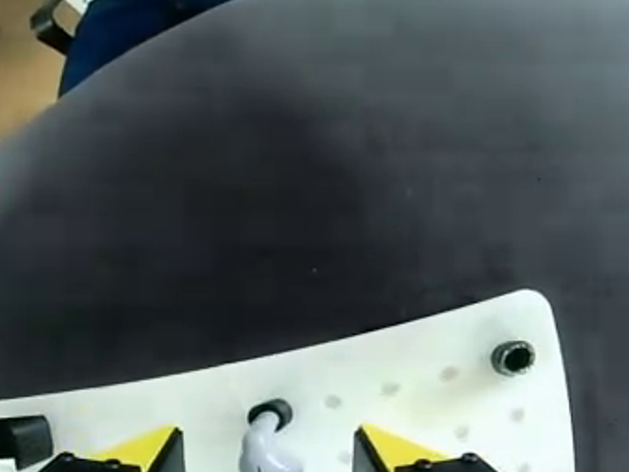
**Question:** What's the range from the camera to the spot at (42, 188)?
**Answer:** It's about 7.5in away.

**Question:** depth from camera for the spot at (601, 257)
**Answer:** It's 4.8in away.

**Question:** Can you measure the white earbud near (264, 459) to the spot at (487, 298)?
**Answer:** I get 3.6in.

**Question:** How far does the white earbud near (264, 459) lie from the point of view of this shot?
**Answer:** The depth is 3.5in.

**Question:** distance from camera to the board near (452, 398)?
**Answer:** 4.6in, roughly.

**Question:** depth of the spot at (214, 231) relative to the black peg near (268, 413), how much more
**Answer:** Close to 1.7in.

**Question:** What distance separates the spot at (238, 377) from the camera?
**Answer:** The depth is 5.2in.

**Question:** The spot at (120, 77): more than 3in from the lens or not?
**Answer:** yes

